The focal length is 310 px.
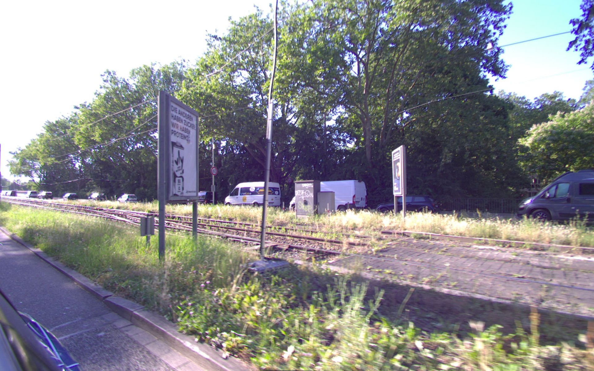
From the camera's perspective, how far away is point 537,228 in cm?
883

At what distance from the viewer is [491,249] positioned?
857cm

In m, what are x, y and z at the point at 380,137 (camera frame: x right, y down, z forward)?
(7.79, -4.07, 27.32)

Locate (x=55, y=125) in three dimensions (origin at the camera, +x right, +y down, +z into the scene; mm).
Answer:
(-48938, -11706, 63665)

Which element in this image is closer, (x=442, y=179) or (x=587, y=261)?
(x=587, y=261)

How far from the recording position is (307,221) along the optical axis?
577 inches

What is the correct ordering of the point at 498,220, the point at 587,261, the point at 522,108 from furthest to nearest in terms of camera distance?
the point at 522,108, the point at 498,220, the point at 587,261

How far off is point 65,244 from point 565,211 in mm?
19175

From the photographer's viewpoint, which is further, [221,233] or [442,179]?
[442,179]

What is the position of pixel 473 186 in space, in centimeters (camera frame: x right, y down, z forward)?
(1573, 18, 2686)

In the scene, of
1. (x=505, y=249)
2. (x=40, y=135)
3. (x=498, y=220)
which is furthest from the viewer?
(x=40, y=135)

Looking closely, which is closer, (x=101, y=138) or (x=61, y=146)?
(x=101, y=138)

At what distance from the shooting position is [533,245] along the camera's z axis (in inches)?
328

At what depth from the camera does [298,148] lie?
30.8 m

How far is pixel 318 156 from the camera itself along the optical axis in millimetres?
29965

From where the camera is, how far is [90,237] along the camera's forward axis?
8.64 metres

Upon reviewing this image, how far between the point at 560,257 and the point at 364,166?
20.5m

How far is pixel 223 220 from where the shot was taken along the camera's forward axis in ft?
57.3

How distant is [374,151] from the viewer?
27220mm

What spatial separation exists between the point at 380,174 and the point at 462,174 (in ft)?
24.2

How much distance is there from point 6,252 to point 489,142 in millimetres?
26675

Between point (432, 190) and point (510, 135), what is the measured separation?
6982mm

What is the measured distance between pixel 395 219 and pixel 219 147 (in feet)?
102
